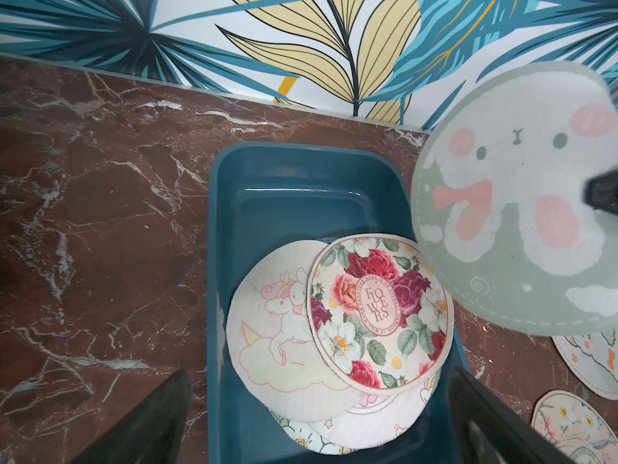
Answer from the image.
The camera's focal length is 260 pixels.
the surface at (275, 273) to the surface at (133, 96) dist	32.0 centimetres
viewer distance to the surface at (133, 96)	38.1 centimetres
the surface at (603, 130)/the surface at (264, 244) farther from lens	the surface at (264, 244)
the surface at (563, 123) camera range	16.4 centimetres
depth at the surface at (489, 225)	19.8 centimetres
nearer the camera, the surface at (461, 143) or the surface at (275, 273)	the surface at (461, 143)
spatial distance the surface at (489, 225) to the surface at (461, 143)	6.7 centimetres
